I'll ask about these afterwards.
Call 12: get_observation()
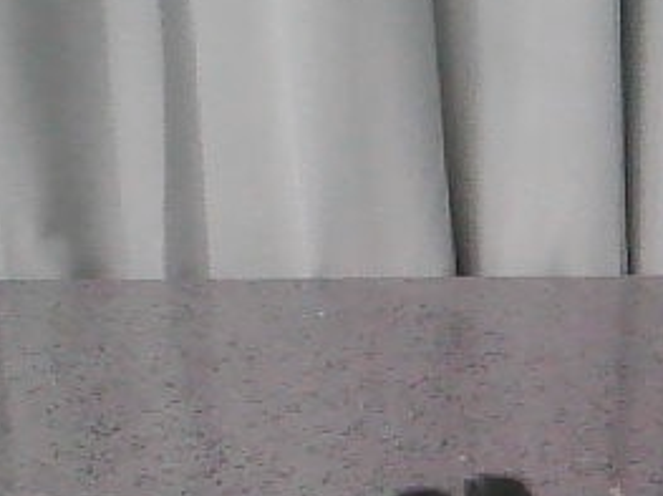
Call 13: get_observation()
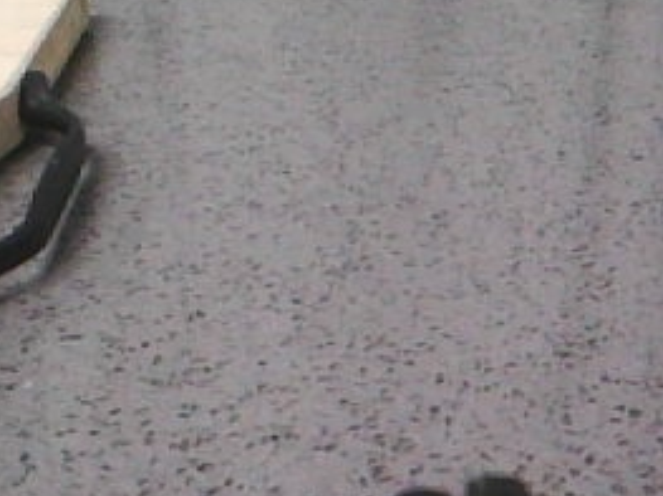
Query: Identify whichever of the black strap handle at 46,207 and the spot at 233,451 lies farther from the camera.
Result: The black strap handle at 46,207
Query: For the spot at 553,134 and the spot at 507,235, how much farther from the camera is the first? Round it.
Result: Approximately 5 centimeters
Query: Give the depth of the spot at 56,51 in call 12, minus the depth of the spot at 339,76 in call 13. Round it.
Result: 40 centimeters
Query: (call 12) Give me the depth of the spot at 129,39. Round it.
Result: Approximately 79 centimeters
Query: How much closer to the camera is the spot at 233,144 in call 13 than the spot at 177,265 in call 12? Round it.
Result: 49 centimeters
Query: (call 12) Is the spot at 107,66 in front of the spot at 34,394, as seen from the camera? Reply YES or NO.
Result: NO
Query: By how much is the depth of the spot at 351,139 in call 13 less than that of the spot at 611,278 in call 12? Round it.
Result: 43 centimeters
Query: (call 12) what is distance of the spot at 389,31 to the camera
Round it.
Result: Approximately 74 centimeters
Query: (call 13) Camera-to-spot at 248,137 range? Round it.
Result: Approximately 35 centimeters
